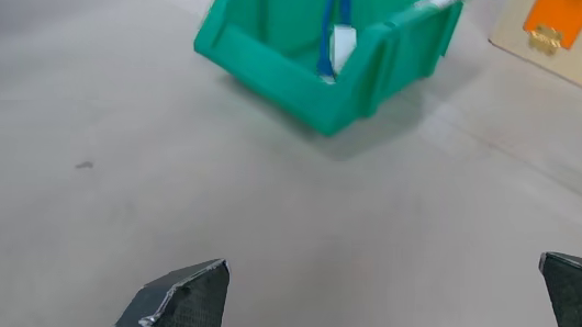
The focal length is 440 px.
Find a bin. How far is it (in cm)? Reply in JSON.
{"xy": [320, 97], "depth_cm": 26.6}
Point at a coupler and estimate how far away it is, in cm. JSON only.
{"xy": [342, 41], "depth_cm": 32.5}
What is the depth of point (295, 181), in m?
0.27
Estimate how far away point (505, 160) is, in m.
0.32
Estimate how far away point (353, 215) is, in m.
0.26
